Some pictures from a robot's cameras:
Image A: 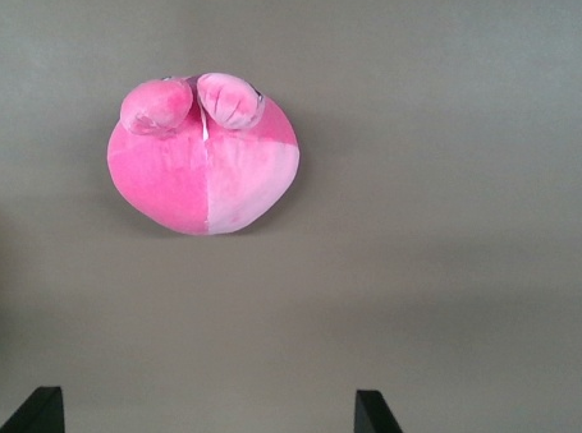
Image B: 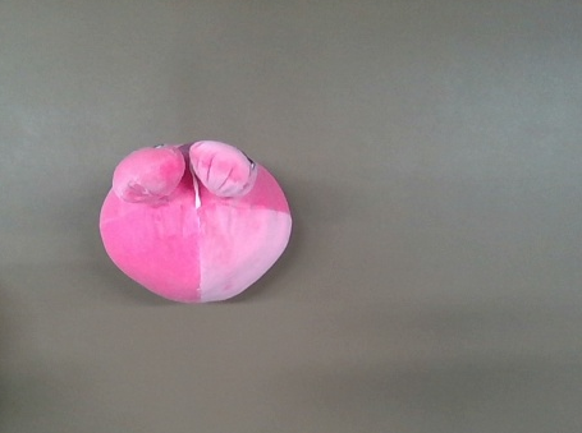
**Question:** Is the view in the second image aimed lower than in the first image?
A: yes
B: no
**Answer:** B: no

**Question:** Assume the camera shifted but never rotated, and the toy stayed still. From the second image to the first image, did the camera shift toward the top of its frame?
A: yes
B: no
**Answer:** B: no

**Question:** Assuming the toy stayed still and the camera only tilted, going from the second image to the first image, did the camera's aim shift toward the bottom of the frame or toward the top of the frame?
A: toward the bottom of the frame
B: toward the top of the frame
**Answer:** A: toward the bottom of the frame

